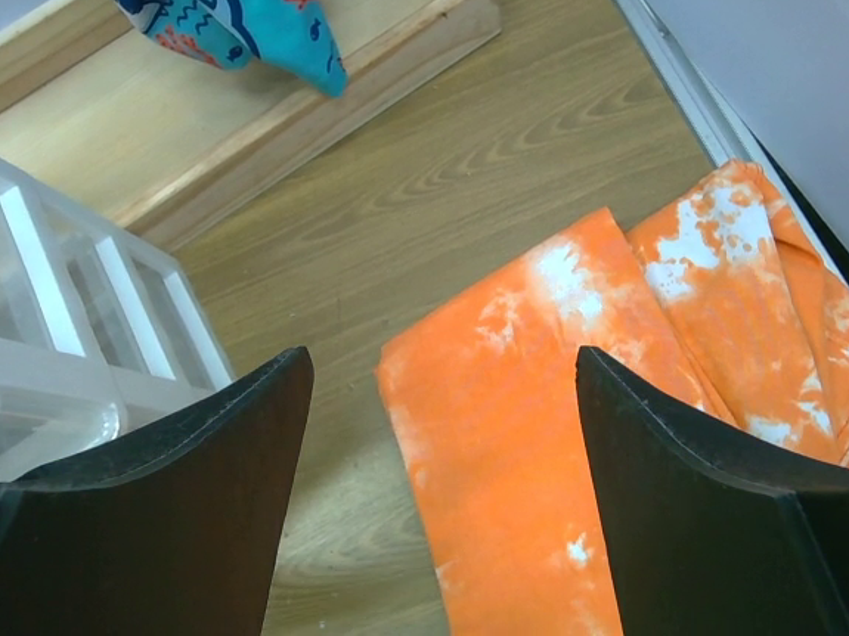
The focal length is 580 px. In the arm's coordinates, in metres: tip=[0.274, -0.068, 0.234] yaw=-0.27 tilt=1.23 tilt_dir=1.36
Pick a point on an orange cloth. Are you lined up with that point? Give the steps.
Orange cloth: pixel (715, 300)
Going straight down, the gripper lands at: (510, 436)
Error right in the image ~ 0.118 m
Error up in the image ~ 0.068 m
Image right, in the arm's axes = (cos(yaw), sin(yaw)) = (cos(-0.27), sin(-0.27)) = (0.964, -0.267)
Image up, in the arm's axes = (-sin(yaw), cos(yaw)) = (0.267, 0.964)
Move = error right * image right + error up * image up = 0.118 * (0.964, -0.267) + 0.068 * (0.267, 0.964) = (0.132, 0.034) m
New position = tip + move = (0.274, -0.068) + (0.132, 0.034) = (0.406, -0.034) m
Distance to move = sqrt(0.132**2 + 0.034**2) = 0.136 m
Lined up (within 0.02 m)? 0.136 >= 0.02, so no
